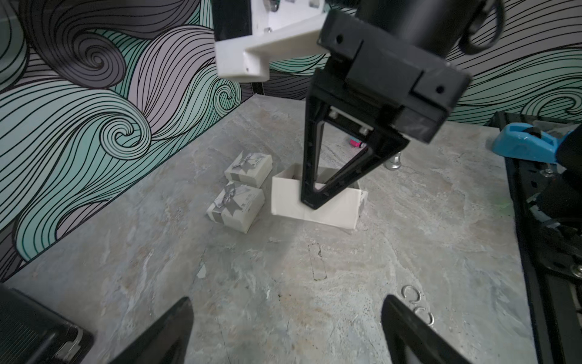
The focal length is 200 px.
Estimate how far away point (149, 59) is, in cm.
49.4
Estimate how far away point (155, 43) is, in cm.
49.4
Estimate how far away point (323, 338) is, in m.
0.246
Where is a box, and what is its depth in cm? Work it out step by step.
Position in the image: (233, 210)
Edges: (219, 194), (255, 216)
Apparent size = √((255 − 219)² + (216 − 194)²) = 42 px
Actual size ≈ 7.7 cm
Depth = focal length × actual size ÷ apparent size = 200 × 7.7 ÷ 42 = 36.7 cm
